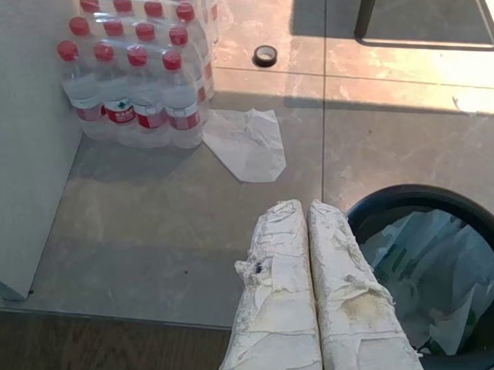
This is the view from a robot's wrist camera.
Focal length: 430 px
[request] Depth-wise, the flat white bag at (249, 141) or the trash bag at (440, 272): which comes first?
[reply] Should be the trash bag.
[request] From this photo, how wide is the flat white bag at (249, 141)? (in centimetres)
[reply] Best guess: 16.0 cm.
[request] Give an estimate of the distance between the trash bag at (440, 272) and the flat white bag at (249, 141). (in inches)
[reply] Estimated: 21.1 in.
